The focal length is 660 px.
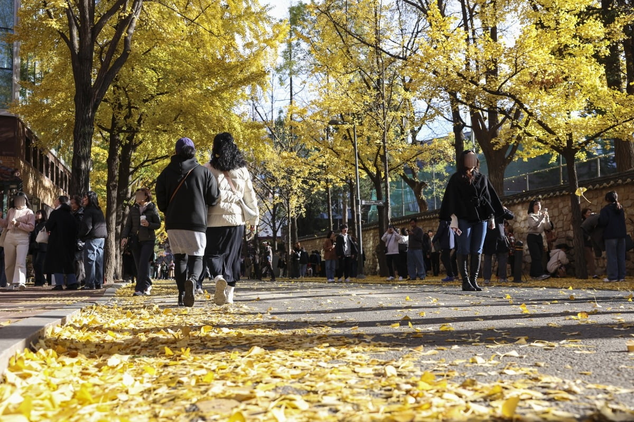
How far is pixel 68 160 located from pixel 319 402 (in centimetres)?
4355

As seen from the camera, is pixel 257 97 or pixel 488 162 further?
pixel 257 97

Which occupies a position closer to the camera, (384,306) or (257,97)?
(384,306)

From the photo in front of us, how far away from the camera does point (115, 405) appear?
2.86 meters

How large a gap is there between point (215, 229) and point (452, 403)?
573 centimetres

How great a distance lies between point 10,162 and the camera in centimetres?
2648

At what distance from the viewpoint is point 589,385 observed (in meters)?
2.92

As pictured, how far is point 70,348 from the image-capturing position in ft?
15.3

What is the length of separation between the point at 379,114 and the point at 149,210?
14679 millimetres

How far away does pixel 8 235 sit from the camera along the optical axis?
504 inches

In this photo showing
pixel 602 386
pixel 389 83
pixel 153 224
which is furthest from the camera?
pixel 389 83

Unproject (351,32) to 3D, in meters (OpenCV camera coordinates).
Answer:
(1.15, -5.95, 21.88)

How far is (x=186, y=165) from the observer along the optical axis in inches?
305

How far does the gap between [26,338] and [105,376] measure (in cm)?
95

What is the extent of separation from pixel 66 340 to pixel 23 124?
25.3 metres

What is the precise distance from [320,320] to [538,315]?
2.01 meters

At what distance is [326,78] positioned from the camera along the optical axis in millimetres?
26219

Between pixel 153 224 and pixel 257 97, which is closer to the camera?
pixel 153 224

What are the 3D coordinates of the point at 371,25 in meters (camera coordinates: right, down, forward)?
(1.90, -6.52, 23.08)

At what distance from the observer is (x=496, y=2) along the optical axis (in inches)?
660

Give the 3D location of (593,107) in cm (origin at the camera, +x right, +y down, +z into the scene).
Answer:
(710, -266, 1686)

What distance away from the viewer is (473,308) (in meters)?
6.88

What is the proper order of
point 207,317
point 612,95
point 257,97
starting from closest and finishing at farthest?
point 207,317 < point 612,95 < point 257,97
